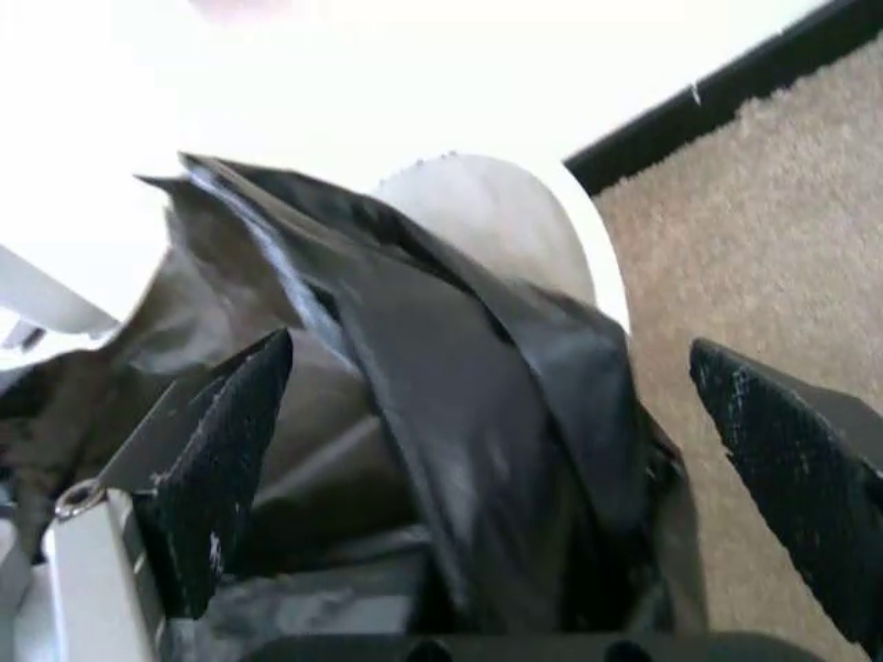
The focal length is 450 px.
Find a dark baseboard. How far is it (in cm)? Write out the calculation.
Pixel: (770, 62)
Edge pixels: (717, 70), (738, 107)
Span in pixels = sqrt((738 - 717)^2 + (107 - 70)^2) = 43 px
True span: about 4.0 cm
Depth = focal length * true span / span in pixels = 450 * 4.0 / 43 = 41.9 cm
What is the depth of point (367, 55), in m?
0.429
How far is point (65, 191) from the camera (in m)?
0.525
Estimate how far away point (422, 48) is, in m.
0.422
